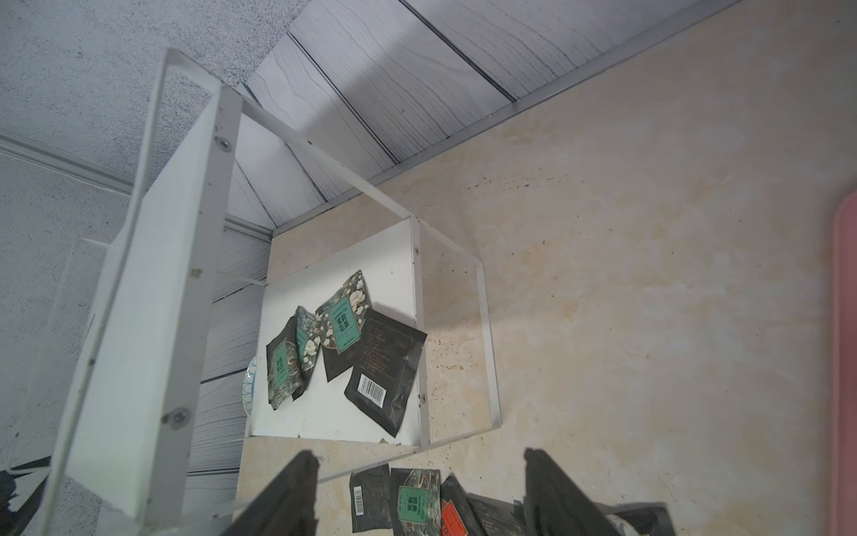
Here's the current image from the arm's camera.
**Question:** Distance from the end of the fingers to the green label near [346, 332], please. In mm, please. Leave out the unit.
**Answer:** 239

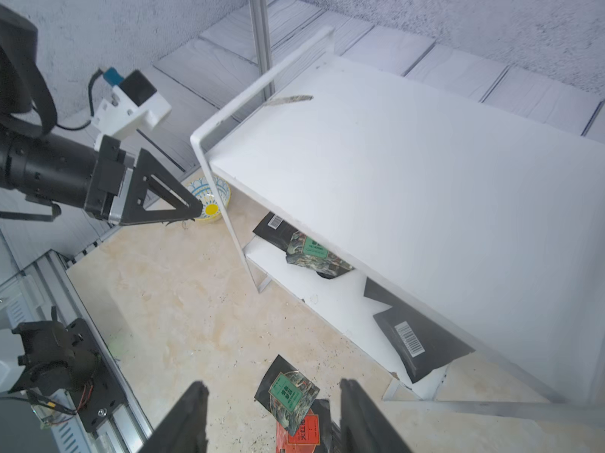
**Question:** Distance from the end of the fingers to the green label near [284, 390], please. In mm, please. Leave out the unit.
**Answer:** 377

